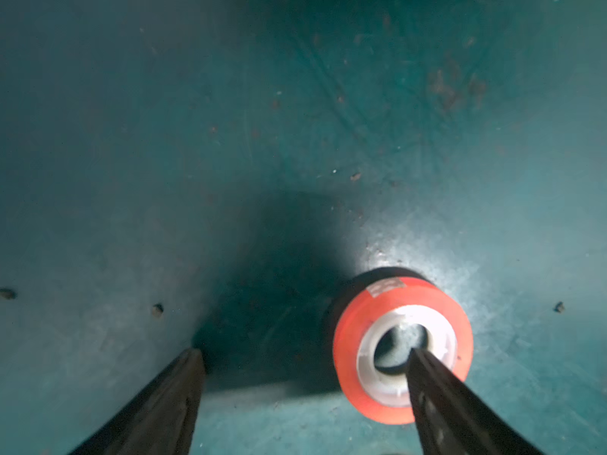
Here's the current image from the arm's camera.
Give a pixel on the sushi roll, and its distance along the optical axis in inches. Sushi roll not found
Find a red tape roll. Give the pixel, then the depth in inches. x=347, y=343, 3.6 inches
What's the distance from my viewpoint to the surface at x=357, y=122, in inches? 3.3 inches
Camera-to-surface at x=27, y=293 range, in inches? 3.3 inches
